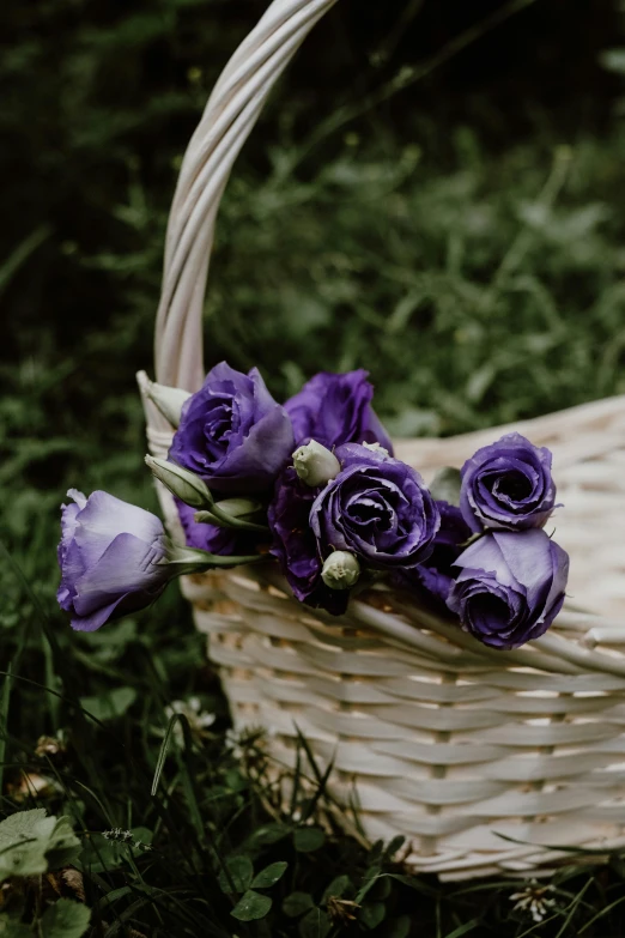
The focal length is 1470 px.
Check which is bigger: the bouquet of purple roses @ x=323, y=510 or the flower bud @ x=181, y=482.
the bouquet of purple roses

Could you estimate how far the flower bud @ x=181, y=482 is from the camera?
0.681m

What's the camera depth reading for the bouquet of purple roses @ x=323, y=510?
0.673m

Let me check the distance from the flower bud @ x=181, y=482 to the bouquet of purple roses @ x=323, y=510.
0.068m

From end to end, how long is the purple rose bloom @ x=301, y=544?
0.070m

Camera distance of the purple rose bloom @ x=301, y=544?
0.695m

